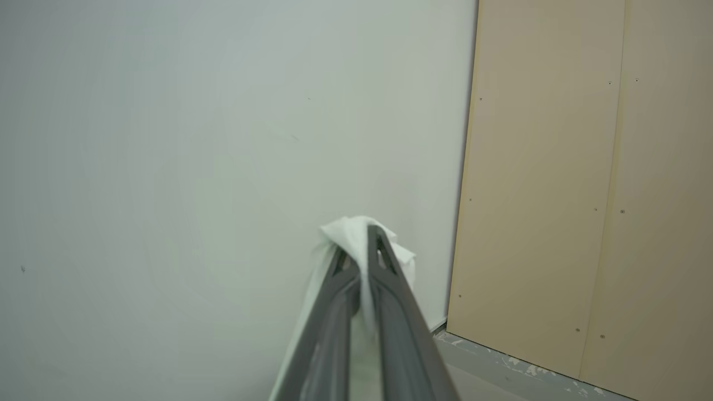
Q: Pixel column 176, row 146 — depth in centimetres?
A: 46.9
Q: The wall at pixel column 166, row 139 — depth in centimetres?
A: 45.7
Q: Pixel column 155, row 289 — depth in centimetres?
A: 46.1
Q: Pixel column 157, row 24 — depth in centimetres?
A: 43.2
